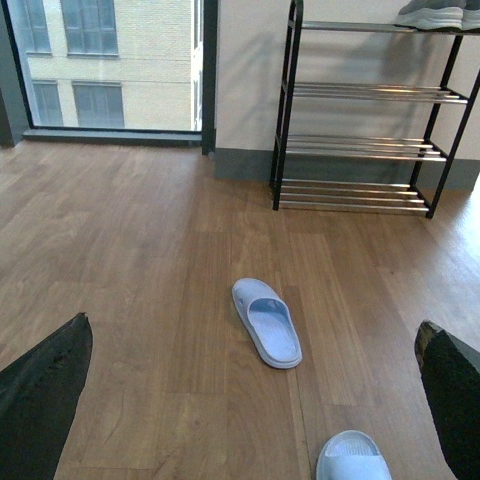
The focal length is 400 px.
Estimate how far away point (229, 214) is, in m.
1.235
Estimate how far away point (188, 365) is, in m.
0.726
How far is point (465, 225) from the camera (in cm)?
119.6
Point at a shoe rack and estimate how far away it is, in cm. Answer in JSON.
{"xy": [376, 145], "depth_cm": 137.1}
